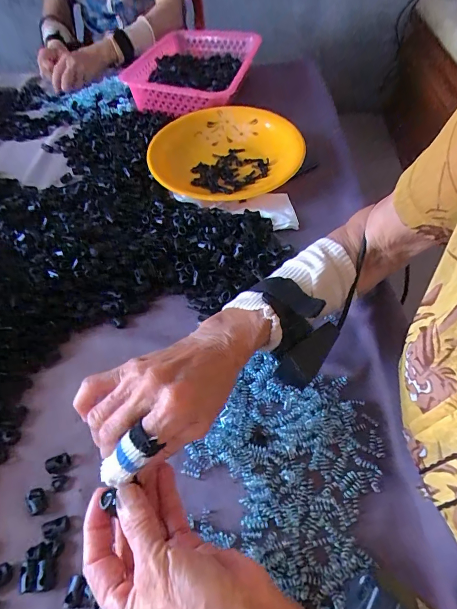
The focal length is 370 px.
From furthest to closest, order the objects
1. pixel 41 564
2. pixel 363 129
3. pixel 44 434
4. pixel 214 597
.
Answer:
pixel 363 129, pixel 44 434, pixel 41 564, pixel 214 597

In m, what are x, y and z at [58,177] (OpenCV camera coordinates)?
(-0.288, -0.216, 0.627)

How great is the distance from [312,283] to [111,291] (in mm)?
241

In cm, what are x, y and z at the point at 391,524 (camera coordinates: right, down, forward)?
(13.1, 17.7, 29.7)

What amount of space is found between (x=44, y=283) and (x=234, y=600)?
358 millimetres

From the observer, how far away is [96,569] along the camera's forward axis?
22.2 cm

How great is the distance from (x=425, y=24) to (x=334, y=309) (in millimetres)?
1642

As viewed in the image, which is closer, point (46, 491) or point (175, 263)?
point (46, 491)

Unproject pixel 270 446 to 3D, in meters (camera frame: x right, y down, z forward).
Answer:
(0.038, 0.130, 0.336)

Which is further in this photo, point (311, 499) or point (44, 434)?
point (44, 434)

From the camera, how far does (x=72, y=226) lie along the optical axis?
0.482 m

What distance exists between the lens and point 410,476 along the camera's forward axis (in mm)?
317

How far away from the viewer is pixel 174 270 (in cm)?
45.5

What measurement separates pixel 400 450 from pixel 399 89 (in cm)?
164.5

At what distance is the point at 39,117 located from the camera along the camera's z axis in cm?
75.3

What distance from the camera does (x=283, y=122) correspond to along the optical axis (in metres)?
0.630

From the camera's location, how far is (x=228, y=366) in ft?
0.911

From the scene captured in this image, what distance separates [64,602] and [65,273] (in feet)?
1.013

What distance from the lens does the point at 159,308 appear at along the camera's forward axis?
1.463 ft

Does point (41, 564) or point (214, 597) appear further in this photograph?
point (41, 564)

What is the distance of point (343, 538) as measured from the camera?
29.3cm

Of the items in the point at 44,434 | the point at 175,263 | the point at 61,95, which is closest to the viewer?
the point at 44,434

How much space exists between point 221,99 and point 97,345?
1.651ft
